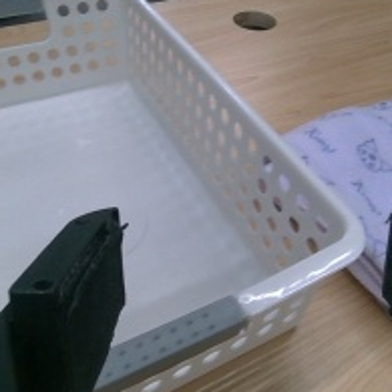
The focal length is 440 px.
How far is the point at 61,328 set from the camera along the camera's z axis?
0.224 ft

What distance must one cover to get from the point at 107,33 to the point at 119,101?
0.054 m

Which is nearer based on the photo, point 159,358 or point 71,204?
point 159,358

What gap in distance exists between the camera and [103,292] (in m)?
0.086

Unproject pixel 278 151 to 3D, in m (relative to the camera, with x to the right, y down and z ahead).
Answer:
(0.040, -0.021, 0.213)

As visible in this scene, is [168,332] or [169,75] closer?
[168,332]

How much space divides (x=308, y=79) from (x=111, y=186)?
0.222 meters

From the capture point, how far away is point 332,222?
18.6cm

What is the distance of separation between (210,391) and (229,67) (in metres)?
0.306

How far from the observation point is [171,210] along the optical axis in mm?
289

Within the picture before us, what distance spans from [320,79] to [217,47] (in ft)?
0.359

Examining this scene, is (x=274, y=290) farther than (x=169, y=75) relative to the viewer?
No

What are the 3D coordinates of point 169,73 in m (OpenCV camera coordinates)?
(-0.018, -0.084, 0.305)

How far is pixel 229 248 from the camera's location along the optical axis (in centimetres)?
26.8

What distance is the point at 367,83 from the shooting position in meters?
0.412

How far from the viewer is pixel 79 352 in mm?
73

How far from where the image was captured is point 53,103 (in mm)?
366
